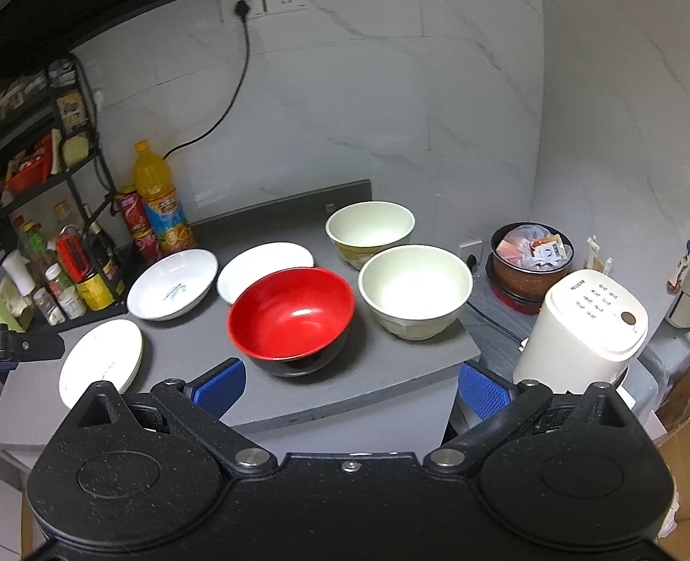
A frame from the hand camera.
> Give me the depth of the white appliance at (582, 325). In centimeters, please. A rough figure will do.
Approx. 40 centimeters
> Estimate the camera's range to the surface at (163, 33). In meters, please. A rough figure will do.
Approx. 0.43 meters
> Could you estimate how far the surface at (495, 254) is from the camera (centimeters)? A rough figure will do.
Approx. 73 centimeters
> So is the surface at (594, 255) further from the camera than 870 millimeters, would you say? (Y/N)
N
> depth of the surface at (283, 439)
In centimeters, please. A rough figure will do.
Approx. 41 centimeters
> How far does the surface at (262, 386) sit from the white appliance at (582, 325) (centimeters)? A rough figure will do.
Approx. 47 centimeters
